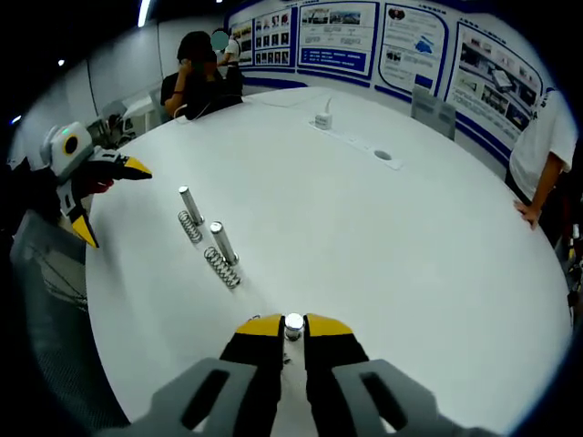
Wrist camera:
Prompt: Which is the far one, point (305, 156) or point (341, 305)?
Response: point (305, 156)

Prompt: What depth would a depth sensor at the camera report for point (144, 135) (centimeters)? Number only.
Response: 48.6

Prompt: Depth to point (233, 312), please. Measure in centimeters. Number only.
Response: 16.1

